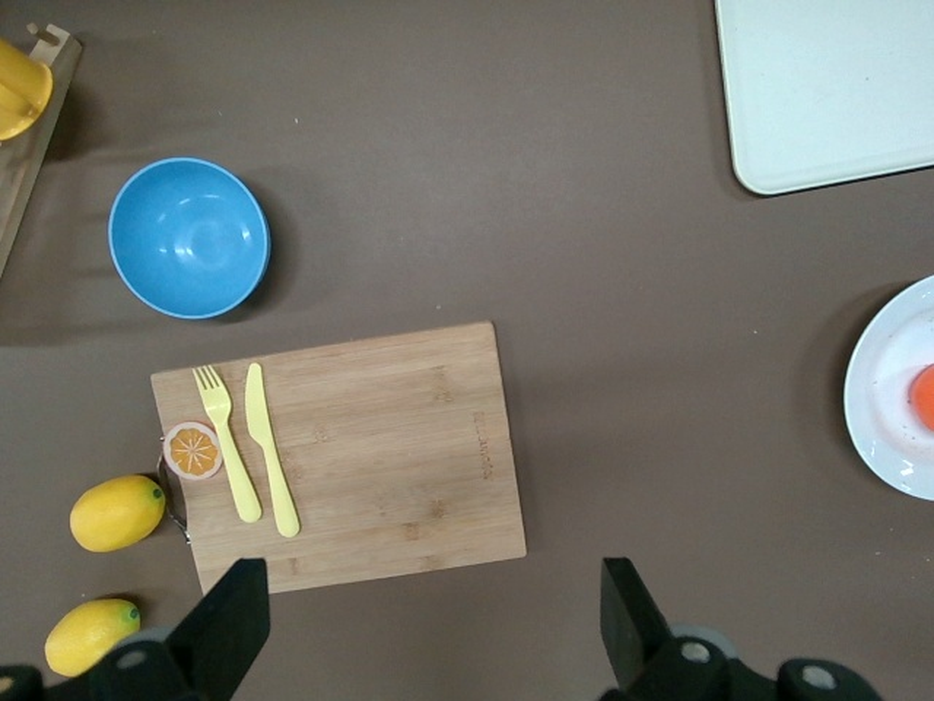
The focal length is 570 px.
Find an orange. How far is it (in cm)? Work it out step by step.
Location: (190, 446)
Edge pixels: (192, 422), (192, 478)
Apparent size = 478 - 422 = 56 px
Actual size: about 5.5 cm
Depth = focal length * actual size / apparent size = 570 * 5.5 / 56 = 56.0 cm
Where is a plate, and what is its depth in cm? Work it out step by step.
Location: (893, 351)
Edge pixels: (888, 304), (888, 482)
Apparent size = 482 - 304 = 178 px
Actual size: about 17.2 cm
Depth = focal length * actual size / apparent size = 570 * 17.2 / 178 = 55.1 cm
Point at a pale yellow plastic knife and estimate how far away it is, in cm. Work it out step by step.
Location: (257, 412)
Edge pixels: (248, 372), (288, 536)
Apparent size = sqrt((288 - 248)^2 + (536 - 372)^2) = 169 px
Actual size: about 16.6 cm
Depth = focal length * actual size / apparent size = 570 * 16.6 / 169 = 56.0 cm
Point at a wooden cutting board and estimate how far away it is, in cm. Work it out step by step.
Location: (390, 424)
Edge pixels: (182, 486), (508, 439)
Apparent size = sqrt((508 - 182)^2 + (486 - 439)^2) = 329 px
Actual size: about 32.2 cm
Depth = focal length * actual size / apparent size = 570 * 32.2 / 329 = 55.8 cm
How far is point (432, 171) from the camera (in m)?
0.52
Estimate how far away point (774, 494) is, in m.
0.57
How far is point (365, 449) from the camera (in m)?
0.55
